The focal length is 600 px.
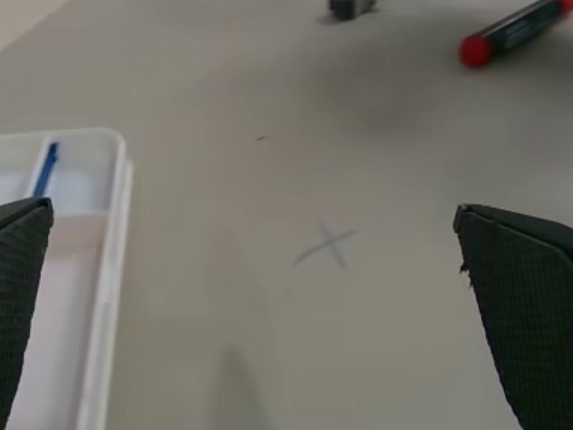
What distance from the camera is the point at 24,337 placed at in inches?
3.35

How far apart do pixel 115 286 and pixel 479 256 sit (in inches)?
5.71

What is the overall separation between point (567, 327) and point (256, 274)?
15.8 cm

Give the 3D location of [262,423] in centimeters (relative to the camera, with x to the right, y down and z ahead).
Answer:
(-0.8, 6.3, 18.2)

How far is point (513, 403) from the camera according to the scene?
0.089 meters

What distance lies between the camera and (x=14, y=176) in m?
0.267

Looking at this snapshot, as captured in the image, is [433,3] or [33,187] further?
[433,3]

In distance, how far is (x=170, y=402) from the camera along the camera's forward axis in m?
0.185

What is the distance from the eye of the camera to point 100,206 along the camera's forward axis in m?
0.252

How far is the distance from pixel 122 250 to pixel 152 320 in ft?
0.114

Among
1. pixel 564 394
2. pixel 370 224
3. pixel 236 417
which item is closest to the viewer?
pixel 564 394

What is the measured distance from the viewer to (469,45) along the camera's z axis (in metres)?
0.363

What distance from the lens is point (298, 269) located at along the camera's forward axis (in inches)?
9.10

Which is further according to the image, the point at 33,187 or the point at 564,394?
the point at 33,187

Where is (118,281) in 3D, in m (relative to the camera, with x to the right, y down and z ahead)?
(-0.062, 0.025, 0.214)

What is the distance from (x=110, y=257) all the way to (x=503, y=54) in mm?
278

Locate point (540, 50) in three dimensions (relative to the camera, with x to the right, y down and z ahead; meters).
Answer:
(0.158, -0.103, 0.383)

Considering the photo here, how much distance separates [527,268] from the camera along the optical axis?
0.281 feet

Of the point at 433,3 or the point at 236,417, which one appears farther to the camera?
the point at 433,3

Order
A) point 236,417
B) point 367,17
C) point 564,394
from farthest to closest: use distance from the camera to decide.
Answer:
point 367,17
point 236,417
point 564,394

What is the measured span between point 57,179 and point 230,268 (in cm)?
9.9

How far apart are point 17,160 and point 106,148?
0.142 ft

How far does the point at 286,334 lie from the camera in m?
0.207
